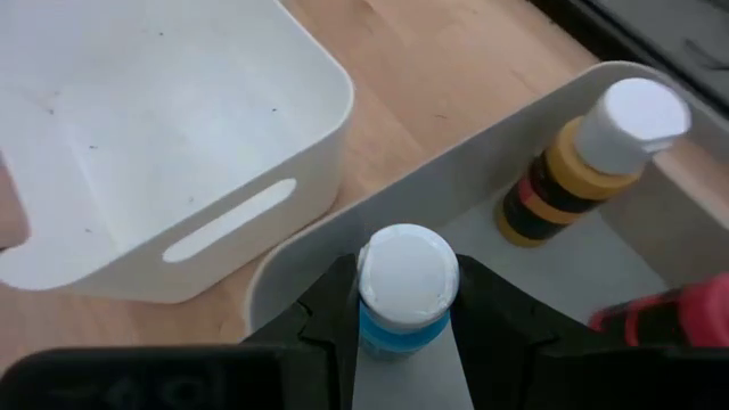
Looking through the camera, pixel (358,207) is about 12.5 centimetres away.
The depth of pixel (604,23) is 26.2 centimetres.
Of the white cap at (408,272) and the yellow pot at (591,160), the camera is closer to the white cap.
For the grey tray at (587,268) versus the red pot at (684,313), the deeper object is the grey tray.
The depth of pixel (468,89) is 25.5 centimetres.
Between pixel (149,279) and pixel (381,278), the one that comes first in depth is pixel (381,278).
